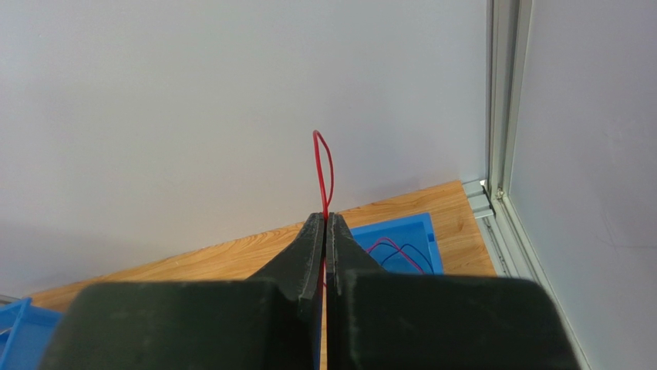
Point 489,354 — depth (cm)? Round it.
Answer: 3 centimeters.
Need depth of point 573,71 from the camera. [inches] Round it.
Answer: 10 inches.
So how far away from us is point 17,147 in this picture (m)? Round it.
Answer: 0.44 meters.
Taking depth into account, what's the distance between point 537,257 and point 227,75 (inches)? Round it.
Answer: 20 inches.
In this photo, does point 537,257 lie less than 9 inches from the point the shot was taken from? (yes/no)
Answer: No.
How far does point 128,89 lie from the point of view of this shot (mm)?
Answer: 378 millimeters.
